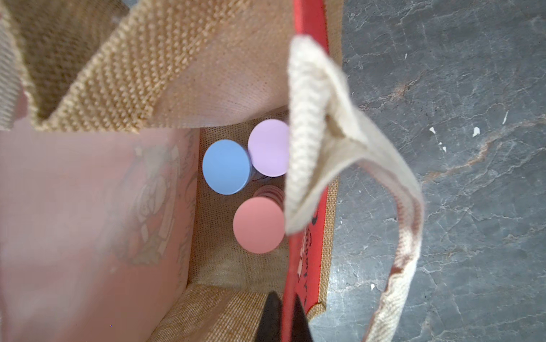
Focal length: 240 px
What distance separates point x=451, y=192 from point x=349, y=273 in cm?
15.0 centimeters or so.
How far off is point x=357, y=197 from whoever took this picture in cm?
Roughly 28.8 centimeters from the viewpoint.
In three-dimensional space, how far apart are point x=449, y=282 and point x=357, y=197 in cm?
My estimate is 14.3 centimeters.
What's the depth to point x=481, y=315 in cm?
27.3 centimeters.
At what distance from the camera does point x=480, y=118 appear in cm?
The depth is 26.2 centimeters.
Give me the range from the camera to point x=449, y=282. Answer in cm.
About 27.7 centimeters.
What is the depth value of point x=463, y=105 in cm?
Looks like 26.4 centimeters.
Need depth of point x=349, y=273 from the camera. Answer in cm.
29.4 centimeters from the camera.
